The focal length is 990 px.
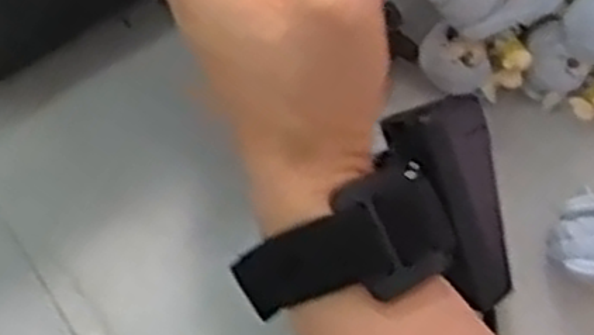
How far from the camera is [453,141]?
0.326 meters

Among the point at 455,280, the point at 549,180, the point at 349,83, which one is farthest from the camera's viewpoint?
the point at 549,180

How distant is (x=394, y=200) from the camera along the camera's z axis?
289 mm

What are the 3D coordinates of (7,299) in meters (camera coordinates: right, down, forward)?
(-0.108, 0.049, 0.379)

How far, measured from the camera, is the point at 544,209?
36.4cm

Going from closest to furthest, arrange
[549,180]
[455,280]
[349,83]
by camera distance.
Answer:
[349,83], [455,280], [549,180]

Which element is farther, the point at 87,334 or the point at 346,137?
the point at 87,334

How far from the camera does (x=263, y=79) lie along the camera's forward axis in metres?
0.278

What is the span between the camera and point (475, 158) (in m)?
0.331

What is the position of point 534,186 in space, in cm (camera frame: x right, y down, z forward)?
(8.9, 0.7, 36.6)

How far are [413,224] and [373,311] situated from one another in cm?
2.8

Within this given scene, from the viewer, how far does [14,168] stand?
389 mm

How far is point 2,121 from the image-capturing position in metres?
0.393

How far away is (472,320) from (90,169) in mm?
160

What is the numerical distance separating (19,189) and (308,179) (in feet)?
0.499

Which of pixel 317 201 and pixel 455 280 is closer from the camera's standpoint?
pixel 317 201

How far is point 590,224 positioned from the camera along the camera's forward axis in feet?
1.114

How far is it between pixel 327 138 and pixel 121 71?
0.448ft

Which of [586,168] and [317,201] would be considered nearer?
[317,201]

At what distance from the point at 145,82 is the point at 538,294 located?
16.8cm

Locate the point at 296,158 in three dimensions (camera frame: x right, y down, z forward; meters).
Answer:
(0.000, -0.003, 0.281)

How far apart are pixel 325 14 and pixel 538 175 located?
143 millimetres

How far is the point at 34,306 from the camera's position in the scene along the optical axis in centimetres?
37.7
